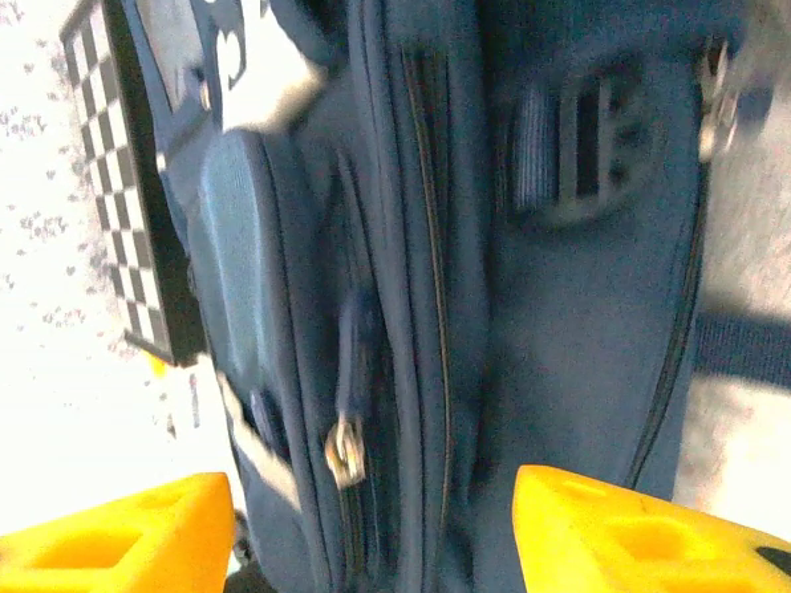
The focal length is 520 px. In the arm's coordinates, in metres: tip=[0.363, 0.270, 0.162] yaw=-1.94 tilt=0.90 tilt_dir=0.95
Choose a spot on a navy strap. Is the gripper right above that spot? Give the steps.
Navy strap: at (742, 346)
Where the gripper would land: (685, 329)
Offset right in the picture: about 0.016 m
Offset up in the picture: about -0.002 m
Picture right, in the arm's axes = (cos(yaw), sin(yaw)) = (cos(-1.94), sin(-1.94)) = (-0.361, -0.933)
Picture up, in the arm's axes = (-sin(yaw), cos(yaw)) = (0.933, -0.361)
Move = offset right * picture right + offset up * picture up = 0.016 * (-0.361, -0.933) + (-0.002) * (0.933, -0.361) = (-0.008, -0.014) m
Goal = tip + move = (0.363, 0.270) + (-0.008, -0.014) = (0.355, 0.256) m
Distance to move = sqrt((-0.008)^2 + (-0.014)^2) = 0.016 m
Lined up (within 0.02 m)? 0.016 < 0.02, so yes
